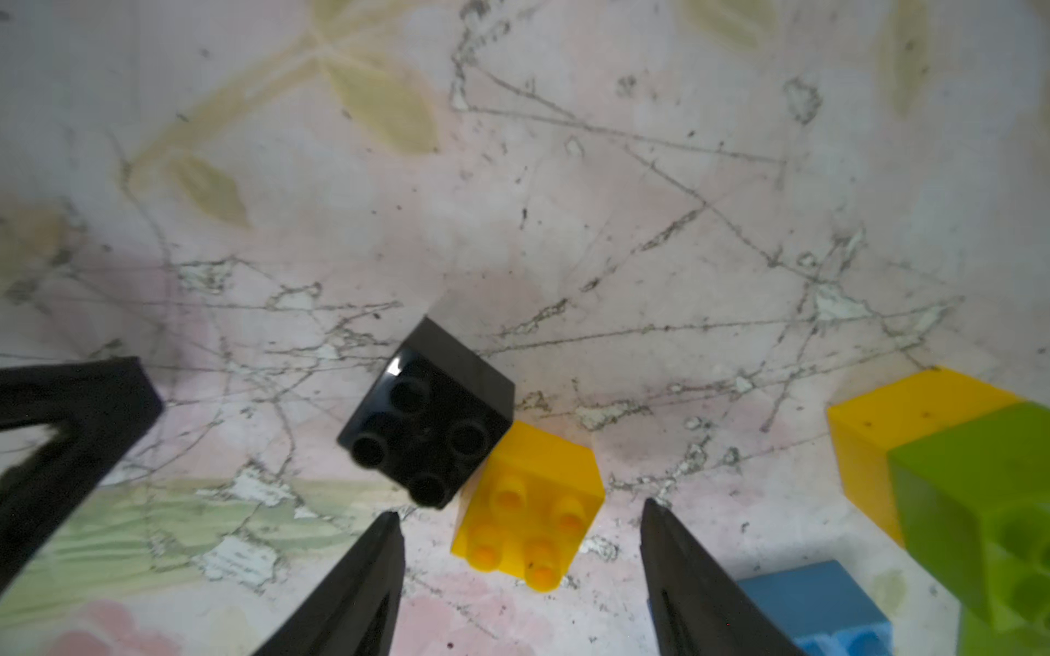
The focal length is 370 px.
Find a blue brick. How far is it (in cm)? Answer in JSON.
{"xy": [811, 599], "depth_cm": 11.2}
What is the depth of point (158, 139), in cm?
8.9
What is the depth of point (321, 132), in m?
0.088
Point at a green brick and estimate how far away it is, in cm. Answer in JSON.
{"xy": [953, 502], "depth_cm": 7.5}
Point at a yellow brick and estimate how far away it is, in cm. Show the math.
Location: (537, 497)
Opposite edges: (476, 486), (586, 530)
Size in the image = sqrt((586 - 476)^2 + (530 - 486)^2) = 118 px
Physical size: about 2.9 cm
Depth = focal length * physical size / size in the image = 370 * 2.9 / 118 = 9.1 cm
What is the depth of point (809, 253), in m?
0.095
